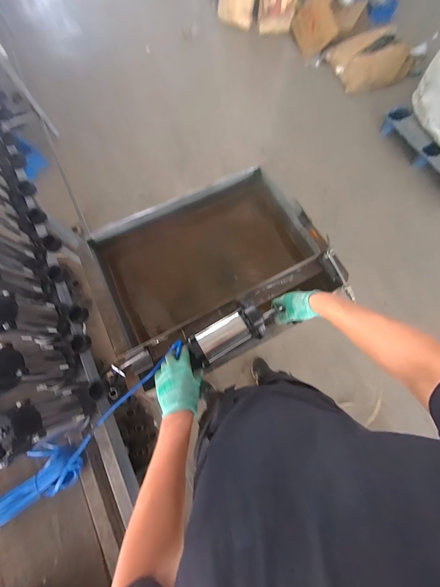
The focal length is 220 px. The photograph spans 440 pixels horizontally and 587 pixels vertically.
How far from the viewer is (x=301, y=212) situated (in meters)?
0.77

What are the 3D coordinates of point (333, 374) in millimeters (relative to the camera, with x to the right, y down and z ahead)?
(671, 479, 1324)

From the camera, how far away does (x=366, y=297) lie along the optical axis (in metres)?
1.59

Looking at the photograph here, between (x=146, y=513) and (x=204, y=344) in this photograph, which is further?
(x=204, y=344)

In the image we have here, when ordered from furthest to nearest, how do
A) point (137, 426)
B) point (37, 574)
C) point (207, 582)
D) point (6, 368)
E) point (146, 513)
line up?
point (137, 426), point (37, 574), point (6, 368), point (146, 513), point (207, 582)

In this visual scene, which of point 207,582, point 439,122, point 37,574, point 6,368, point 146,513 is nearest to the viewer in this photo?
point 207,582

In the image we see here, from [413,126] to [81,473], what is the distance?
2685mm

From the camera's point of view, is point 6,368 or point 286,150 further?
point 286,150

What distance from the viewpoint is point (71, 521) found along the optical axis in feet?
1.84

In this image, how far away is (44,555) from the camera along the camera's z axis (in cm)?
52.6

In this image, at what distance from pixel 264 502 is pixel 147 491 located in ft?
0.83

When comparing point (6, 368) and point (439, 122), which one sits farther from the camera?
point (439, 122)

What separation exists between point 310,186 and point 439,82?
0.96m

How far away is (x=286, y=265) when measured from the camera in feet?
3.31

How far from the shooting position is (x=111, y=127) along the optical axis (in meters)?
2.06

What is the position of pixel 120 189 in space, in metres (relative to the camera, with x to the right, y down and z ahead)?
(-0.749, -0.778, 1.671)

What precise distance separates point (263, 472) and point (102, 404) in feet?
1.74

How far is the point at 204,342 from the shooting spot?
57.6 cm

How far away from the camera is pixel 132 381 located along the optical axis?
646 millimetres

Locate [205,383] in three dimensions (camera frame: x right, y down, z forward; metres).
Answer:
(-0.083, 0.523, 1.300)

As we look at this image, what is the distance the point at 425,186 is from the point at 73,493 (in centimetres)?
254.1

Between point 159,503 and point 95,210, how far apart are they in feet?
5.91

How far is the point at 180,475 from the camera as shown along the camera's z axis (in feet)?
1.29
